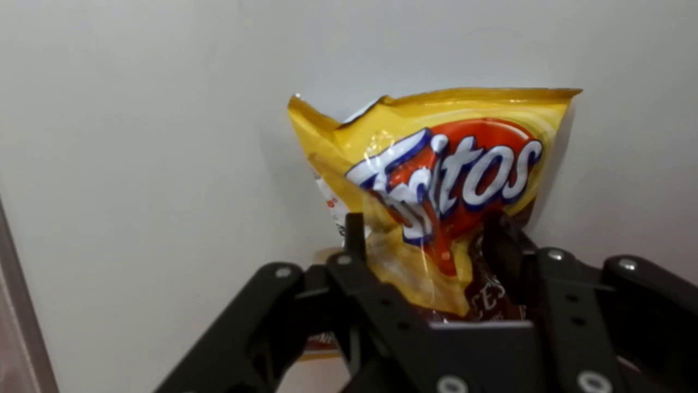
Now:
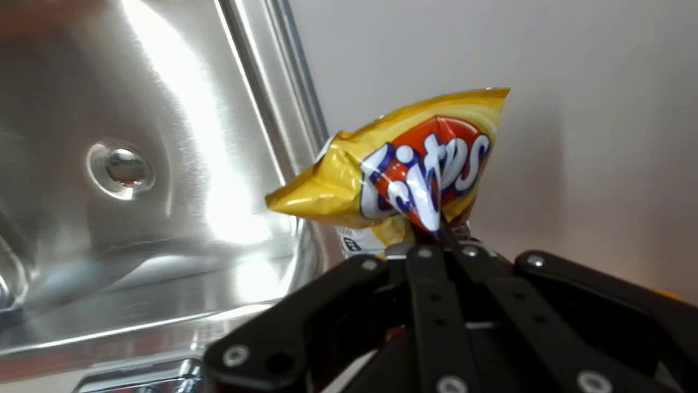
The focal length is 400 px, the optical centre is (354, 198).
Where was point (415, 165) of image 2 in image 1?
moved
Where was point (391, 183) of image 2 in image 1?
moved
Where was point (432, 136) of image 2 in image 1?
moved
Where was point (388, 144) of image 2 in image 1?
moved
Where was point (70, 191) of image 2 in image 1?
out of view
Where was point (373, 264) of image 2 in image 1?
on the gripper
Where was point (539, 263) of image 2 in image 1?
on the gripper
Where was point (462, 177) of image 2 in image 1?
moved
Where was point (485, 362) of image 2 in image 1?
on the gripper
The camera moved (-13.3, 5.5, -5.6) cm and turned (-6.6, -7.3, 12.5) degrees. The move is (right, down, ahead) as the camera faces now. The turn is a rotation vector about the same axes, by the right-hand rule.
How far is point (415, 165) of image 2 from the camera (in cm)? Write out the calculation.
Same point in image 1: it moved, so can't triangulate
Depth ≈ 14.7 cm
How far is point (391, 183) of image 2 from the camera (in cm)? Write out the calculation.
Same point in image 1: it moved, so can't triangulate
Depth ≈ 14.8 cm
